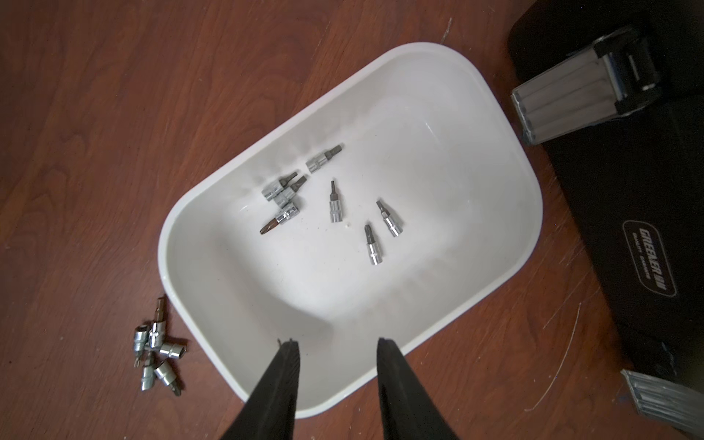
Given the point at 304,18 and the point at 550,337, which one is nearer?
the point at 304,18

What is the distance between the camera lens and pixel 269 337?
0.697ft

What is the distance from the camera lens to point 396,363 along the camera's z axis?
0.263ft

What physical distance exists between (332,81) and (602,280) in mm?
302

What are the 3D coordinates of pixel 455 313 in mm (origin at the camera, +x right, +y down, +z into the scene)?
(80, 63, 171)

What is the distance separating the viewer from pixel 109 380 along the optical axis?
0.22 m

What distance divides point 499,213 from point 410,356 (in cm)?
14.8

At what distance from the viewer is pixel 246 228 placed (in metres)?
0.22

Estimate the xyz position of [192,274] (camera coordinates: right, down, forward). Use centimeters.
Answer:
(-10.8, 4.0, 18.0)

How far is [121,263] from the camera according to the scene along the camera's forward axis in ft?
0.71

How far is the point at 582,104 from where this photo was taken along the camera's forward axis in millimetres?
168

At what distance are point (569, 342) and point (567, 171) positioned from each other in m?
0.16

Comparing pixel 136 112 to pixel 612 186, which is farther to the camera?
pixel 136 112

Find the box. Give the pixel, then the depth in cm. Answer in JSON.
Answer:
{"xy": [164, 244], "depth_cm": 16.1}

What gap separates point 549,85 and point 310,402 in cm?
27.3

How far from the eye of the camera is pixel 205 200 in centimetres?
17.5

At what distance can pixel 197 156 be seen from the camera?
0.707 ft

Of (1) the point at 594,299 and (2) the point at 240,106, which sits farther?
(1) the point at 594,299
